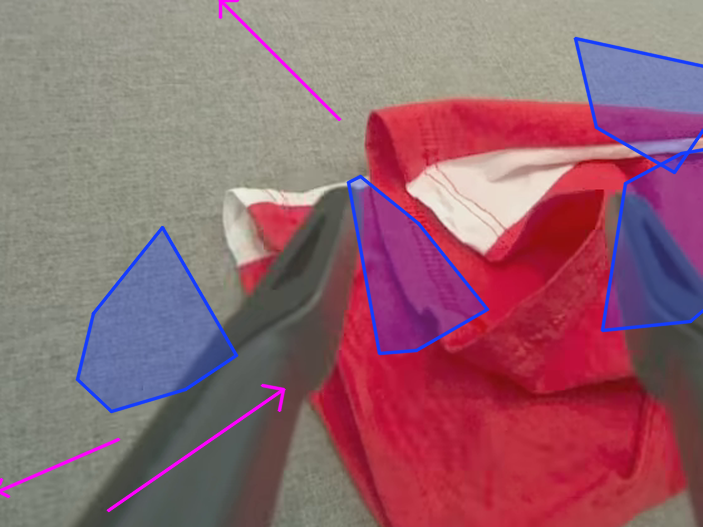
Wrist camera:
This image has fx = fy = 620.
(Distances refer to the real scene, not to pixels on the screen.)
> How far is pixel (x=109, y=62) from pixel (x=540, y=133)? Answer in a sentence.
The 3D distance between pixel (x=109, y=62) and pixel (x=540, y=133) comes to 7.2 in.
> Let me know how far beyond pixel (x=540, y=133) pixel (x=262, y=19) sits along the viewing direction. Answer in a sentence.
The camera's distance to pixel (x=262, y=19) is greater than its distance to pixel (x=540, y=133) by 2.6 in.
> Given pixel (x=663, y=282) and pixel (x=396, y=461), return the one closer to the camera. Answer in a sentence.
Of pixel (x=663, y=282) and pixel (x=396, y=461), the camera is closer to pixel (x=663, y=282).
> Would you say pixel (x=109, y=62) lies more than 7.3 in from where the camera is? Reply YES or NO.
YES
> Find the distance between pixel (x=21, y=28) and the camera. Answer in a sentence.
The distance between the lens and pixel (x=21, y=28) is 10.8 in.
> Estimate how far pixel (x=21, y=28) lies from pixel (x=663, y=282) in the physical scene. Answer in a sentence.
Between pixel (x=663, y=282) and pixel (x=21, y=28), the distance is 11.3 in.
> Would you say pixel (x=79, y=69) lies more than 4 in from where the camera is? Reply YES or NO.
YES
